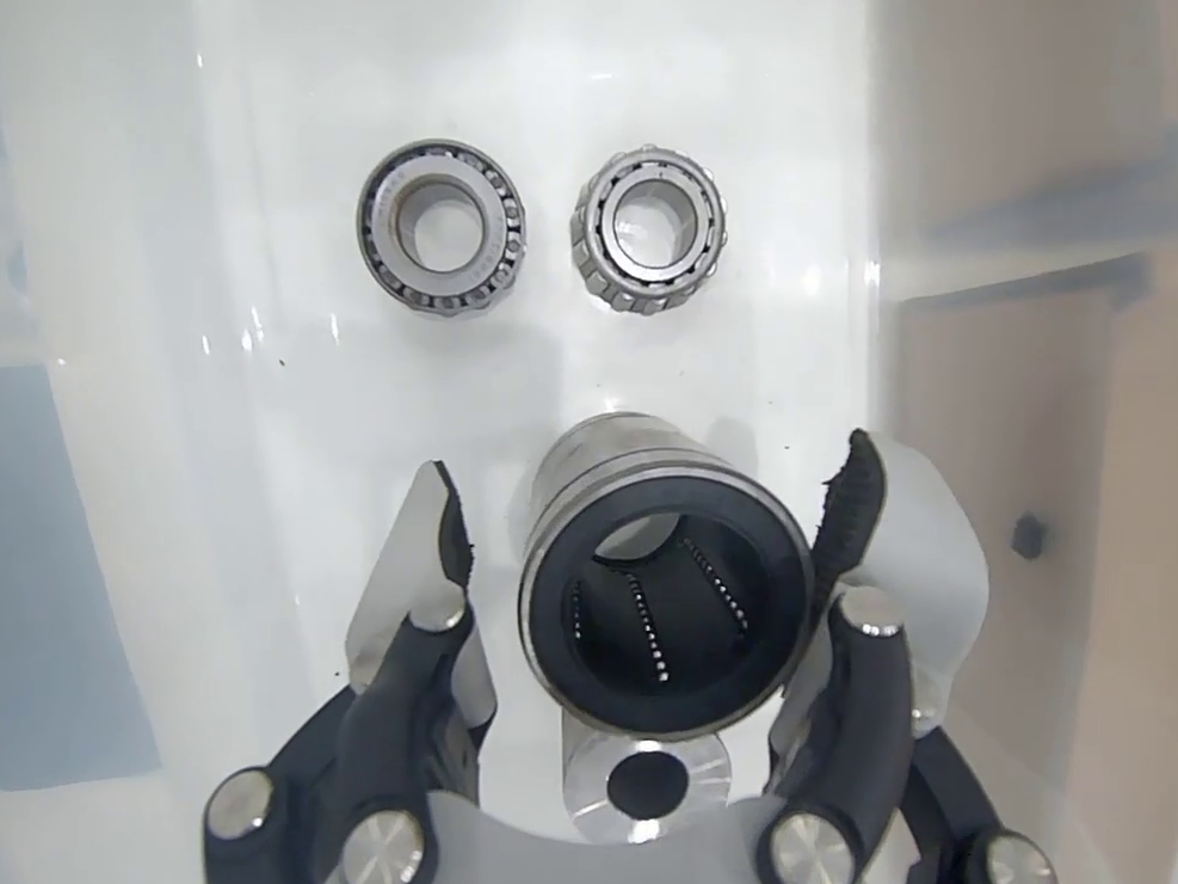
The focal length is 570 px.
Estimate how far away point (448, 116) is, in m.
0.14
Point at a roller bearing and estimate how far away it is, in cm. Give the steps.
Pixel: (421, 165)
Edge pixels: (441, 140), (441, 314)
Size in pixels = 314 - 140 = 174 px
Real size ≈ 3.9 cm
Distance from the camera = focal length · real size / size in pixels = 570 · 3.9 / 174 = 12.8 cm
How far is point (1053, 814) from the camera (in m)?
0.12
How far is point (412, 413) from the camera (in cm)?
15.1
